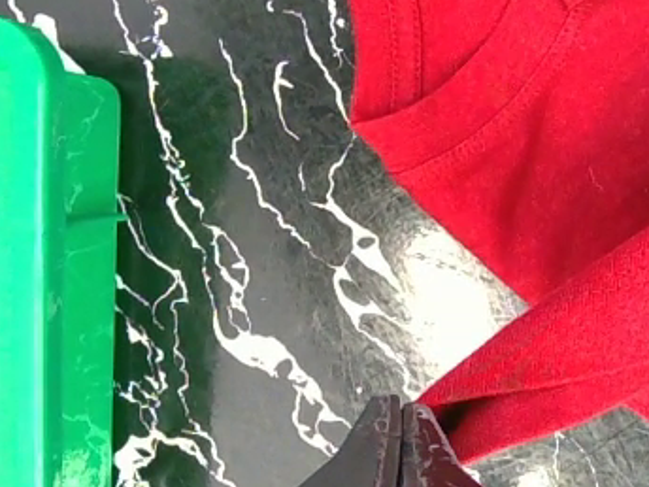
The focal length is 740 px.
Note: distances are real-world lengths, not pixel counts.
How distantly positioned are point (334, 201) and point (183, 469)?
135 millimetres

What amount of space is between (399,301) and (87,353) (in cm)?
12.4

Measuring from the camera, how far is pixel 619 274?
16.6 centimetres

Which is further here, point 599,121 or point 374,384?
point 374,384

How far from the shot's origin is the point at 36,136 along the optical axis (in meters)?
0.241

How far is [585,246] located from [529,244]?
1.9 cm

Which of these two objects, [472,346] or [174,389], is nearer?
[472,346]

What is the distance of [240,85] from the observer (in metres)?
0.283

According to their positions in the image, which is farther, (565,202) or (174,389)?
(174,389)

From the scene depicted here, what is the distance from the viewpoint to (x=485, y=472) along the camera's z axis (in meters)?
0.268

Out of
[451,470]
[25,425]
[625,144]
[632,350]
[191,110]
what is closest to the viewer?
[451,470]

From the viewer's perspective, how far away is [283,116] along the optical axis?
27.9cm

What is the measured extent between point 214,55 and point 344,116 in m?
0.055

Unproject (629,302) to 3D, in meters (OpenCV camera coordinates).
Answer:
(0.071, 0.014, 0.165)

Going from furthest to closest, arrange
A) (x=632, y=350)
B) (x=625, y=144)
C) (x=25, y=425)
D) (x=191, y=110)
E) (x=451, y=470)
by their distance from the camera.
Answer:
(x=191, y=110) > (x=25, y=425) > (x=625, y=144) > (x=632, y=350) > (x=451, y=470)

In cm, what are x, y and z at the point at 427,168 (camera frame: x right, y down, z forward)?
(3.6, -2.6, 25.9)

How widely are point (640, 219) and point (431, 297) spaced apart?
0.256ft

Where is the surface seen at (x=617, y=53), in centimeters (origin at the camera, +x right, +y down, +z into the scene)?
(9.5, -6.1, 23.5)

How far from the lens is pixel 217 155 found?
0.952ft

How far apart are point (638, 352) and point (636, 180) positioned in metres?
0.090

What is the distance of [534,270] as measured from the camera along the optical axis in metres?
0.252

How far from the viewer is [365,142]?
269 mm

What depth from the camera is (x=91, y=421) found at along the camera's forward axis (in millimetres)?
304
